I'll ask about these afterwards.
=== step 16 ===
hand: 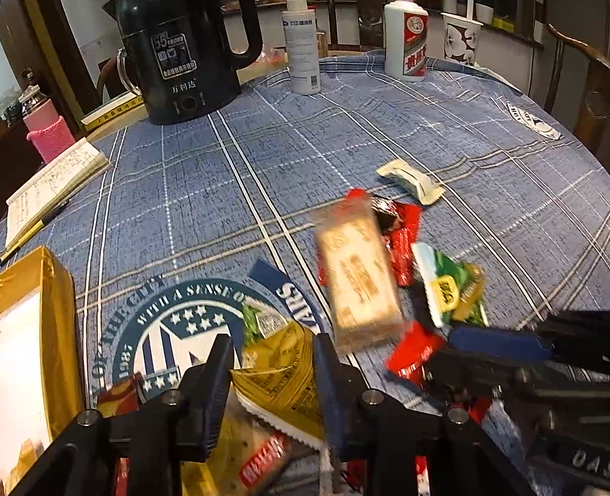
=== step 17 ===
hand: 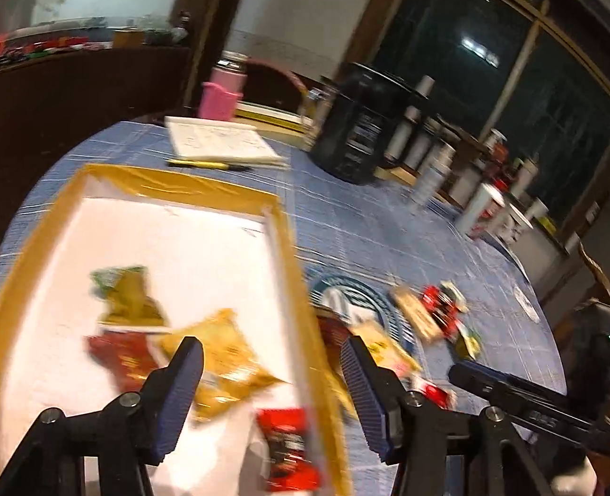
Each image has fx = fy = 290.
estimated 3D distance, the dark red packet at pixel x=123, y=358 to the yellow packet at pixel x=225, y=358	7 centimeters
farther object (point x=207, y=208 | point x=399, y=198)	point x=399, y=198
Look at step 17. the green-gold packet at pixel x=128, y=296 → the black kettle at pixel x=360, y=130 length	49 centimeters
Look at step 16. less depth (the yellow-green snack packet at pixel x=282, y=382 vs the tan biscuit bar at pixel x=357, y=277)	the yellow-green snack packet
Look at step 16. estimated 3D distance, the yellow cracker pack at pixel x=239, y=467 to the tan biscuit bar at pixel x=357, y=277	12 centimeters
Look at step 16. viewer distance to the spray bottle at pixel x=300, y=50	34 centimeters
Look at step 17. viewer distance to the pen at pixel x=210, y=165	41 centimeters
